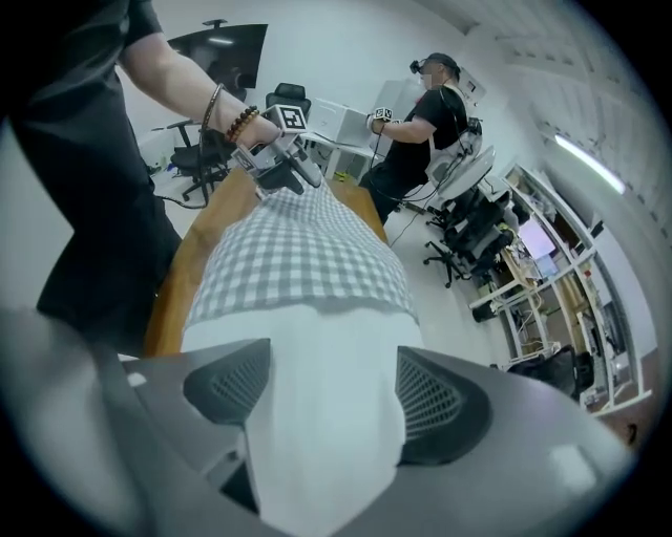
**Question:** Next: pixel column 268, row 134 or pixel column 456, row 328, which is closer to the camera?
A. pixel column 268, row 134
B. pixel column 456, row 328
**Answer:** A

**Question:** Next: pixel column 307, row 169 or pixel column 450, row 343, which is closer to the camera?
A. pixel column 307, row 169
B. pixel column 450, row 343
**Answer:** A

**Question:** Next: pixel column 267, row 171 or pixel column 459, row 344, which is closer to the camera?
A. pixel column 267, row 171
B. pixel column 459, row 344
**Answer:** A

